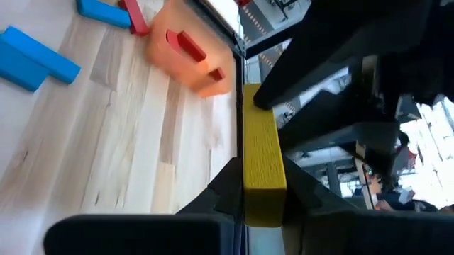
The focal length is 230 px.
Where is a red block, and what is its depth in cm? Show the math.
Location: (188, 44)
Opposite edges: (178, 33), (202, 60)
Size in the image = sqrt((202 - 178)^2 + (60 - 33)^2) = 36 px
Physical size: about 7.7 cm
Depth = focal length * physical size / size in the image = 230 * 7.7 / 36 = 49.2 cm
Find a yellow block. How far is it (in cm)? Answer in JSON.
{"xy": [264, 174], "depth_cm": 8.4}
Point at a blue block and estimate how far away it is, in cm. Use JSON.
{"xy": [64, 69], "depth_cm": 27.9}
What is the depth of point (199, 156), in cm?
46.5
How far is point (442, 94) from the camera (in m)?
0.134
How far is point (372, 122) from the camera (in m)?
0.141
